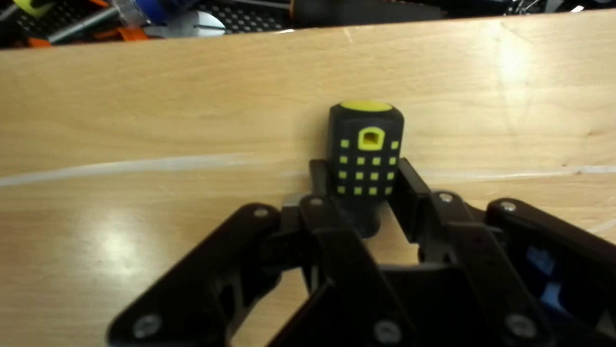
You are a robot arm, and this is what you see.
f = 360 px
depth of the spot at (194,154) (cm): 19
foreground pick, the spot at (391,311) vs the spot at (594,77): spot at (391,311)
the spot at (415,286) camera distance (cm): 9
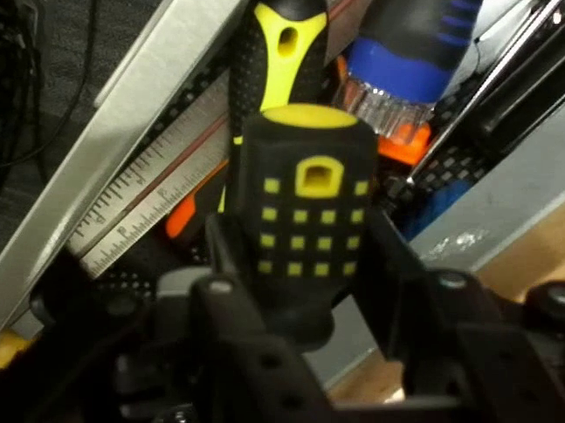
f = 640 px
depth of the spot at (315,170) (cm): 15
foreground pick, the spot at (30,12) vs the spot at (355,234): spot at (355,234)
the spot at (61,89) camera distance (cm): 115
